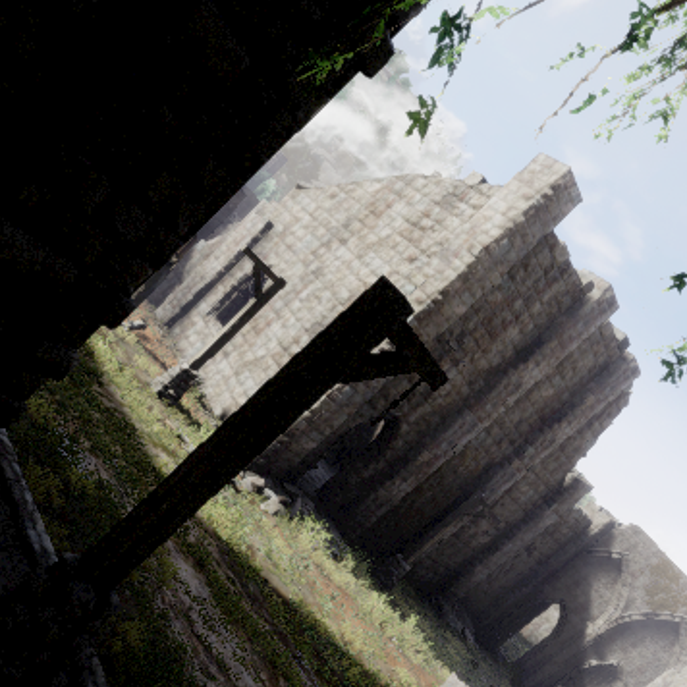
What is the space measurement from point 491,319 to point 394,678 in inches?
431

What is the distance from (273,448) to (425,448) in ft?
19.1

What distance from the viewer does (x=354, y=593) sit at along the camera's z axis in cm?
1725

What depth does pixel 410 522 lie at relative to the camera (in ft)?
77.1

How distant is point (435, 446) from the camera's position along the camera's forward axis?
69.4 ft

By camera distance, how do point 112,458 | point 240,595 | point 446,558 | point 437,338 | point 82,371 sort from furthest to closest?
point 446,558, point 437,338, point 82,371, point 112,458, point 240,595

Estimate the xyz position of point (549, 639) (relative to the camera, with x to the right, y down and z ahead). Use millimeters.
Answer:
(10625, 15289, 30532)

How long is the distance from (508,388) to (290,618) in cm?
1189

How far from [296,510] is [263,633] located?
23.2 ft

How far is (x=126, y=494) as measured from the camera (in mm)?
10939

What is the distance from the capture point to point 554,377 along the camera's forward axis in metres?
22.7

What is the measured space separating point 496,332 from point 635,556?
1777cm

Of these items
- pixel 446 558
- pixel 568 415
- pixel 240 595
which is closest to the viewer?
pixel 240 595

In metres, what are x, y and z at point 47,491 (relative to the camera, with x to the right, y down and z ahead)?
(-4.63, 2.30, 9.27)

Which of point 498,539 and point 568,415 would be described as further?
point 498,539

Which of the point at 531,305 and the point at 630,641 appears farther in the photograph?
the point at 630,641

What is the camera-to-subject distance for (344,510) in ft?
69.9

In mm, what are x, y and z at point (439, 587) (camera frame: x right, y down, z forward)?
(4423, 11293, 27491)

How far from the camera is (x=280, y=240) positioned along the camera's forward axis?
24251 mm

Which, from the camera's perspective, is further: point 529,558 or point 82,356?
point 529,558

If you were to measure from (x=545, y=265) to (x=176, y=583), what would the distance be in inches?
575

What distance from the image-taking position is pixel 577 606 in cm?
3049

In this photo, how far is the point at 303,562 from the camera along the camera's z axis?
51.7 ft
